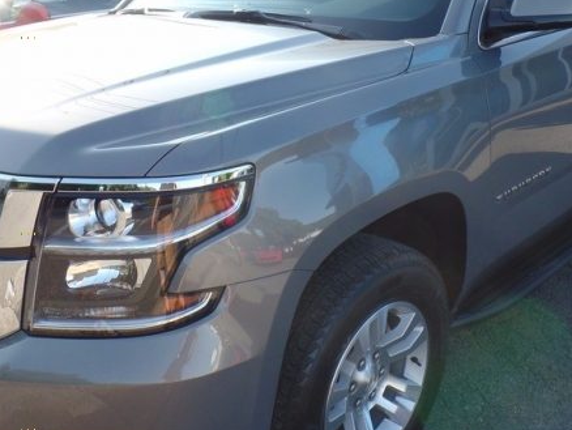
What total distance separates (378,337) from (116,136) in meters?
1.08

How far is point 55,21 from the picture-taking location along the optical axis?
3417 millimetres

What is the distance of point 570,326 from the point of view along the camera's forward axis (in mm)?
3600

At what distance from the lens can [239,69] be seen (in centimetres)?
224

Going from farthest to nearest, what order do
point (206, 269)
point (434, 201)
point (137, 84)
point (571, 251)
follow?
point (571, 251) → point (434, 201) → point (137, 84) → point (206, 269)

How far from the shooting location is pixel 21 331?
5.83ft

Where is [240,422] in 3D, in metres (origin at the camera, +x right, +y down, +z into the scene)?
(-0.11, 0.52, 1.89)

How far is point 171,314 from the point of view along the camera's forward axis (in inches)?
69.2

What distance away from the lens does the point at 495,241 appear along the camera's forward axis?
2839 millimetres

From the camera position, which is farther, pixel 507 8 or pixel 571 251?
pixel 571 251

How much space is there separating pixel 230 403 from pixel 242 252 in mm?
372

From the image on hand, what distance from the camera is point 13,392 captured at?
1763mm

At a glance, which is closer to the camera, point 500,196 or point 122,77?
point 122,77

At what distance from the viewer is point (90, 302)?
1.76 metres

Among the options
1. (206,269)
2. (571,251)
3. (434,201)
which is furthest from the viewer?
(571,251)

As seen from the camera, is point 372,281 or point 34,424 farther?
point 372,281

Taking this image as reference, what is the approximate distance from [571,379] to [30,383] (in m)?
2.31

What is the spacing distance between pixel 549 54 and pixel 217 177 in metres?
1.79

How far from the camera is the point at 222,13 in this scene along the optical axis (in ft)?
9.93

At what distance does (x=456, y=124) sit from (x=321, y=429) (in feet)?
3.45

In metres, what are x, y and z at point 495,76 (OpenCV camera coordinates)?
(0.75, -0.50, 2.64)

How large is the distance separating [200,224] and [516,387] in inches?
74.9

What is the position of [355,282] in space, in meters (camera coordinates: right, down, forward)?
(0.20, 0.19, 2.14)
